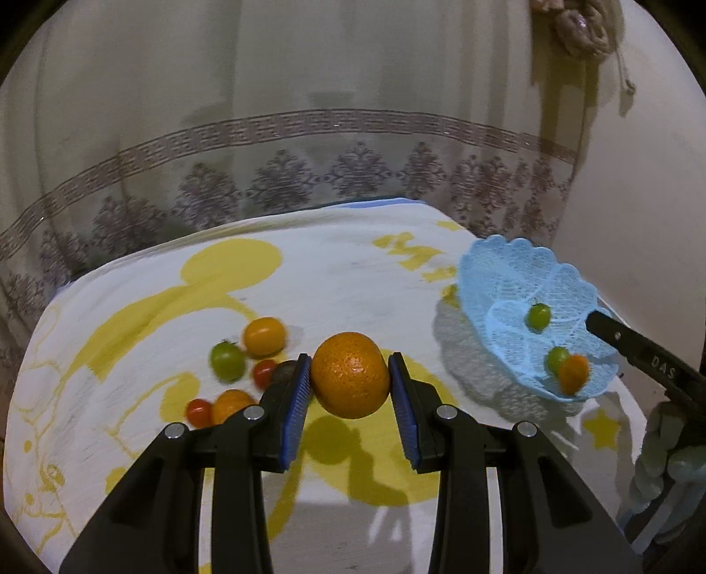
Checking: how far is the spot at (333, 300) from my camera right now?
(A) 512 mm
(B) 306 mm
B
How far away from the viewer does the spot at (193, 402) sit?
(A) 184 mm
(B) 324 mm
A
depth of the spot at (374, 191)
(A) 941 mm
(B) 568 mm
B
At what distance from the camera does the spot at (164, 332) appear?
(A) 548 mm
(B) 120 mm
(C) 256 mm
C
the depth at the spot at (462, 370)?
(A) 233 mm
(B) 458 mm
A
